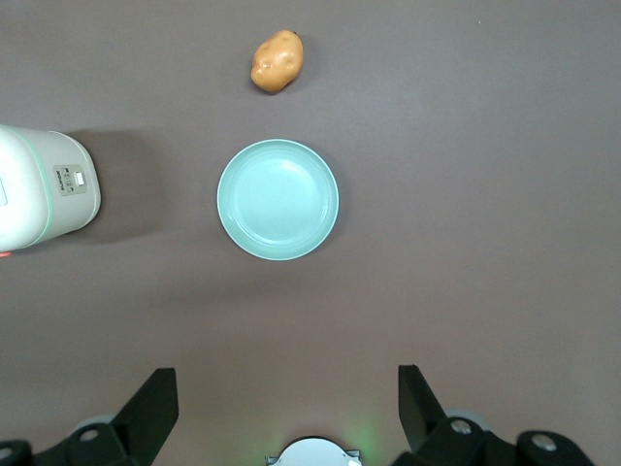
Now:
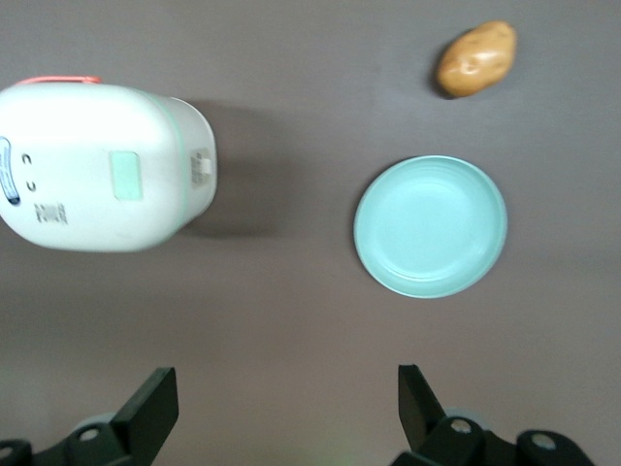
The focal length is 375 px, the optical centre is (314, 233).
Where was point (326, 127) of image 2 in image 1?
[181, 135]
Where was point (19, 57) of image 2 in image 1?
out of view
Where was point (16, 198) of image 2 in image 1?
out of view
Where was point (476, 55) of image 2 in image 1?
[270, 57]
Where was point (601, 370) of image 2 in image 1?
[460, 297]
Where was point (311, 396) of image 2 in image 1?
[223, 369]
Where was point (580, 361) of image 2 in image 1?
[441, 293]
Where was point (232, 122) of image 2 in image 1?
[105, 144]
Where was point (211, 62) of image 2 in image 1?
[79, 99]
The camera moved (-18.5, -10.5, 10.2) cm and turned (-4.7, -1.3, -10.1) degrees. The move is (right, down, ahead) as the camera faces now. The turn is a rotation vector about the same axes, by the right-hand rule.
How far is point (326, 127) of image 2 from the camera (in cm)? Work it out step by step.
Same point in image 1: (181, 135)
Lens distortion: small
Without the rotation = (181, 135) rotated by (4.7, 1.3, 10.1) degrees = (209, 81)
Parallax in x = 209 - 326 = -117 px
Pixels from centre = 209 - 314 = -105 px
Depth = (focal length × move right - pixels from centre × move ahead) / parallax = (375 × (-18.5) - (-105) × 10.2) / (-117) = (-6937.5 - (-1071)) / (-117) = -5866.5 / (-117) = 50.1 cm
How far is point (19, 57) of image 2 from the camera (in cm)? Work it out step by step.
Same point in image 1: out of view, so can't triangulate
Depth ≈ 49.4 cm
